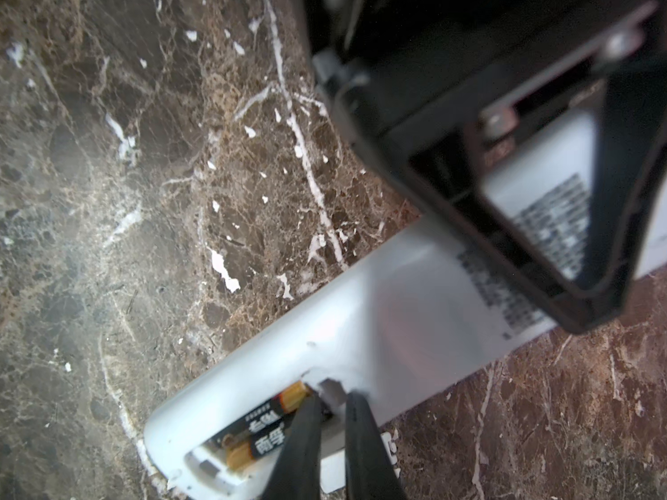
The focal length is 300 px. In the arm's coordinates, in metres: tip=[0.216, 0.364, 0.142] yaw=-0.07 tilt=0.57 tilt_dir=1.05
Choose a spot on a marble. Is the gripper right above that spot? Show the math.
Marble: pixel (138, 173)
Where the gripper would land: (326, 412)
Offset right in the image ≈ -0.093 m
Offset up in the image ≈ 0.097 m
Image right, in the arm's axes = (cos(yaw), sin(yaw)) = (cos(-0.07), sin(-0.07)) = (0.998, -0.070)
Image up, in the arm's axes = (-sin(yaw), cos(yaw)) = (0.070, 0.998)
Move = offset right * image right + offset up * image up = -0.093 * (0.998, -0.070) + 0.097 * (0.070, 0.998) = (-0.086, 0.103) m
New position = tip + move = (0.216, 0.364) + (-0.086, 0.103) = (0.130, 0.467) m
Distance to move = sqrt((-0.086)^2 + 0.103^2) = 0.134 m
Lined up (within 0.02 m)? 0.134 >= 0.02, so no
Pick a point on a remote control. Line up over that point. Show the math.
Remote control: pixel (393, 317)
Where the gripper would land: (326, 412)
Offset right in the image ≈ 0.015 m
Offset up in the image ≈ 0.029 m
Image right, in the arm's axes = (cos(yaw), sin(yaw)) = (cos(-0.07), sin(-0.07)) = (0.998, -0.070)
Image up, in the arm's axes = (-sin(yaw), cos(yaw)) = (0.070, 0.998)
Move = offset right * image right + offset up * image up = 0.015 * (0.998, -0.070) + 0.029 * (0.070, 0.998) = (0.017, 0.028) m
New position = tip + move = (0.216, 0.364) + (0.017, 0.028) = (0.233, 0.392) m
Distance to move = sqrt(0.017^2 + 0.028^2) = 0.033 m
Lined up to begin with (within 0.02 m)? 0.033 >= 0.02, so no
